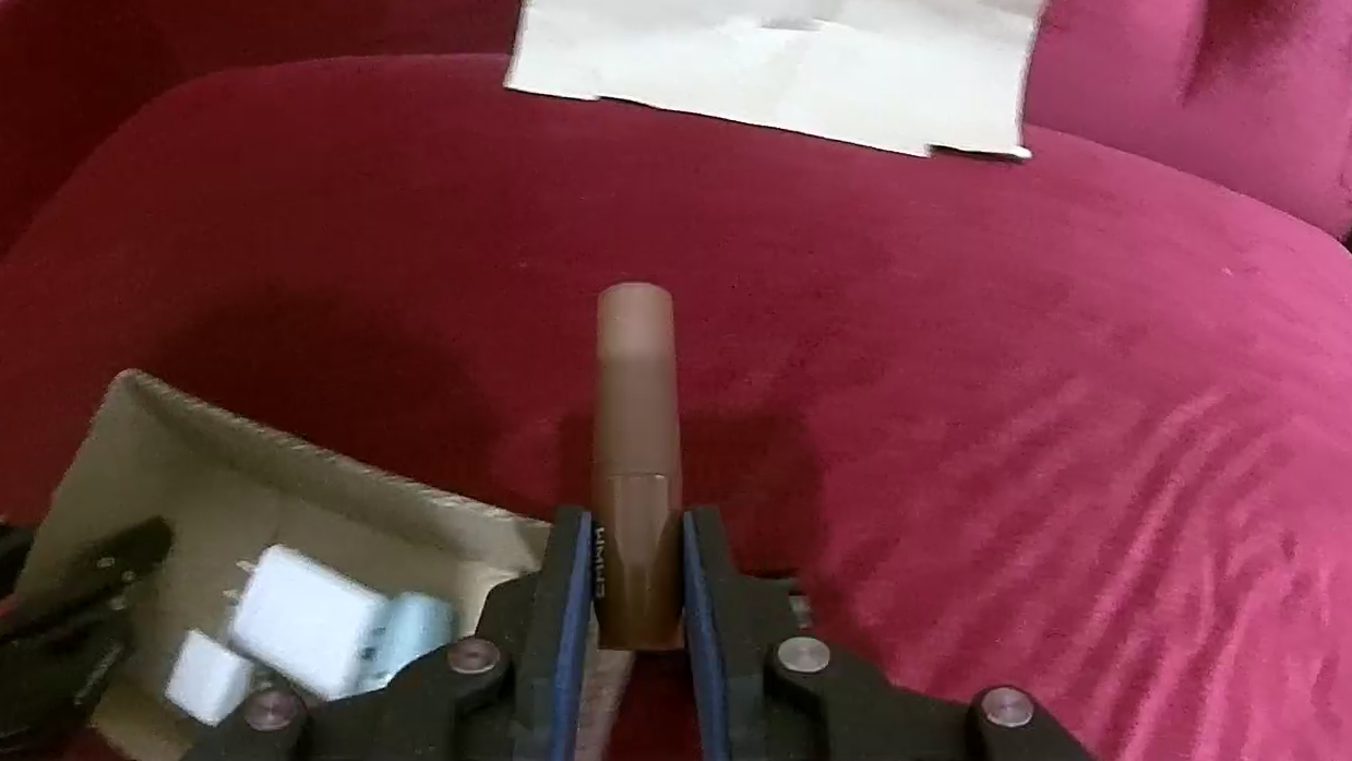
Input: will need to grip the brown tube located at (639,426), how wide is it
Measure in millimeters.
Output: 17 millimeters
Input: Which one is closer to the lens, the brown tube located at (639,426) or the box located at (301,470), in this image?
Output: the brown tube
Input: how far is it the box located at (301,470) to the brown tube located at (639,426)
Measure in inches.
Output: Close to 5.6 inches.
